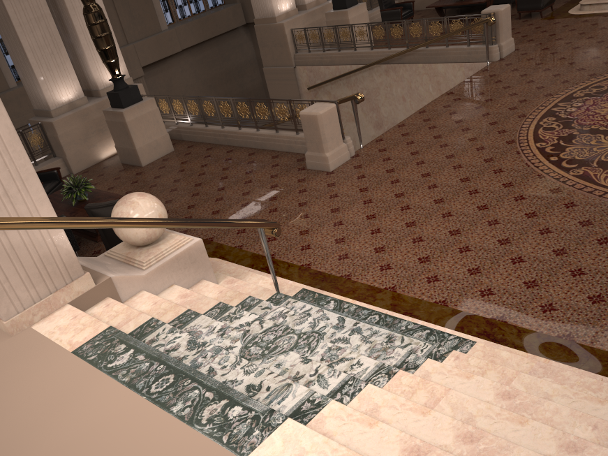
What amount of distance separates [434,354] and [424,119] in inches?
231

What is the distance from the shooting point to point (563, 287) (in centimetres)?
517

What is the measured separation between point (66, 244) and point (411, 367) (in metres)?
2.76

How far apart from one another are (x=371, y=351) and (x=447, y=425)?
1.12 meters

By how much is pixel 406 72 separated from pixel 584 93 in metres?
4.29

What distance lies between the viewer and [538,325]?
15.8 ft

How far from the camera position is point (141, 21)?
19.4m

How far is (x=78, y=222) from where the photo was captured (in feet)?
13.3

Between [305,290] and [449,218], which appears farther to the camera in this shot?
[449,218]

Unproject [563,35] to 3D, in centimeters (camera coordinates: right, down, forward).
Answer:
(476, -349, 1183)

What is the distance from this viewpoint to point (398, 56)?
12708 mm

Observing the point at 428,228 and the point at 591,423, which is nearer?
the point at 591,423

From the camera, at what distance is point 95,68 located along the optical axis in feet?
37.7

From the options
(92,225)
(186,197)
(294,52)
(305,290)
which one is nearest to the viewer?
(92,225)

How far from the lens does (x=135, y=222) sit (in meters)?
4.38

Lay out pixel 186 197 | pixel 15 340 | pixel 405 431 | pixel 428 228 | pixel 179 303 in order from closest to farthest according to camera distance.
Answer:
pixel 405 431, pixel 15 340, pixel 179 303, pixel 428 228, pixel 186 197

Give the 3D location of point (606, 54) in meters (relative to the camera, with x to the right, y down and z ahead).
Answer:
(4.86, -2.77, 10.34)

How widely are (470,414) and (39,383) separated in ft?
8.84

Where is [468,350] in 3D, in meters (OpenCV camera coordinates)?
(1.21, 0.90, 4.49)

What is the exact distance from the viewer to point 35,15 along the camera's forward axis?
10.6 meters

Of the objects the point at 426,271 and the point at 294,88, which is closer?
the point at 426,271

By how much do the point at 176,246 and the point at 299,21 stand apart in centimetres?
1034

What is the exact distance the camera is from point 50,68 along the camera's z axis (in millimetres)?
10905
